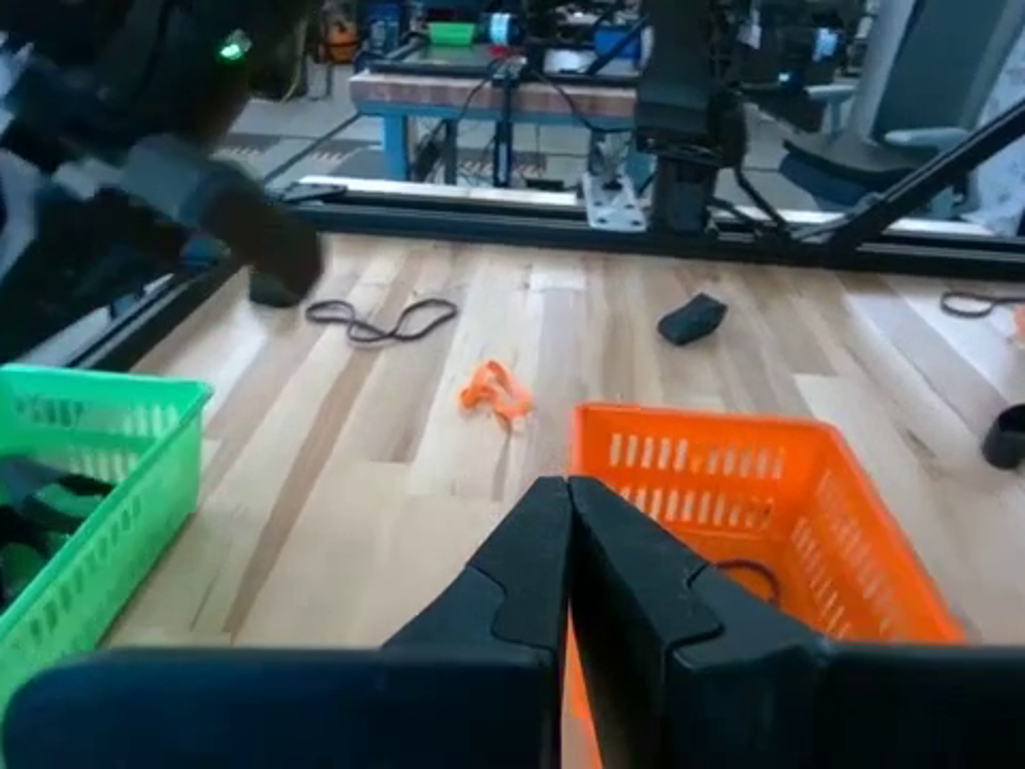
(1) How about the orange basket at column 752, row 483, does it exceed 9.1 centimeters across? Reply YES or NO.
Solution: NO
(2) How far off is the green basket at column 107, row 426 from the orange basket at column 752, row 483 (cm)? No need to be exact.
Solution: Estimated: 28 centimeters.
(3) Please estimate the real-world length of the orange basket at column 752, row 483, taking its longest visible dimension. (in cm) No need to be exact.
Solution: My estimate is 13 centimeters.
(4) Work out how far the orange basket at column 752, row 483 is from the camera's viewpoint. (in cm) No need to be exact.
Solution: Approximately 30 centimeters.
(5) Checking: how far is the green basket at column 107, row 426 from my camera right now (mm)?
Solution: The green basket at column 107, row 426 sits about 300 millimeters away.
